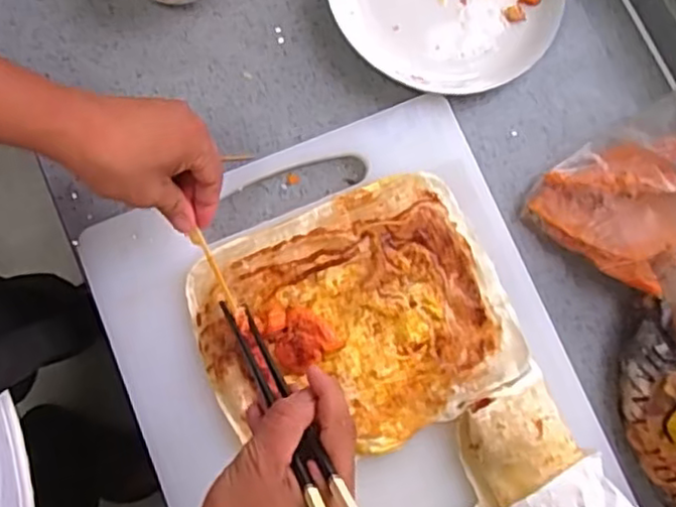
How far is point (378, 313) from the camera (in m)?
0.553
